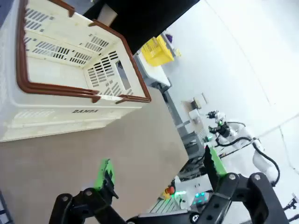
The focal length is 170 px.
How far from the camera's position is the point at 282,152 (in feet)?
11.677

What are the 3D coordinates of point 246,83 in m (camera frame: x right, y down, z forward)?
(2.570, -0.830, 3.956)

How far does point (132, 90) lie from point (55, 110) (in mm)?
288

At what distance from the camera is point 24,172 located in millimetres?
271

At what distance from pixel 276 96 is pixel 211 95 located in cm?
185.1

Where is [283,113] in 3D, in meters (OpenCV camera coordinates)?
(3.576, -0.035, 3.542)

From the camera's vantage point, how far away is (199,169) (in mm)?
2802

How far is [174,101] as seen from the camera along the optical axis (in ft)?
16.131

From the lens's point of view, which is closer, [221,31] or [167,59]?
[167,59]

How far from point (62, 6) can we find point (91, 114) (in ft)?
0.884

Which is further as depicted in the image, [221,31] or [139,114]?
[221,31]

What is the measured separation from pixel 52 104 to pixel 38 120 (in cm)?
7.1

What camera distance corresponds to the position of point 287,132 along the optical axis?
350.1 cm

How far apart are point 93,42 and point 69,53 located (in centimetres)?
8.7

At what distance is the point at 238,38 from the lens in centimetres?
386.5

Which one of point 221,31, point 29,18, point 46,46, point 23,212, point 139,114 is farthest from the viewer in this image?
point 221,31

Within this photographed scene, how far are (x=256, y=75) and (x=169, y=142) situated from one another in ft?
13.355

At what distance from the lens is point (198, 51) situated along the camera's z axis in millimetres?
4396

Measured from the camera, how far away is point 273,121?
369.6 centimetres

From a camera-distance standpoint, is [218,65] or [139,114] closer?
[139,114]

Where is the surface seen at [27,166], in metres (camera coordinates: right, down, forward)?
(-0.262, 0.112, 0.285)

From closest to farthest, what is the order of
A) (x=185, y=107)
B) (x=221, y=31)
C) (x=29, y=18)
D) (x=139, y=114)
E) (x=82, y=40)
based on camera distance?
(x=29, y=18), (x=82, y=40), (x=139, y=114), (x=185, y=107), (x=221, y=31)

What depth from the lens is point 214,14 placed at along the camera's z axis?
4.031m
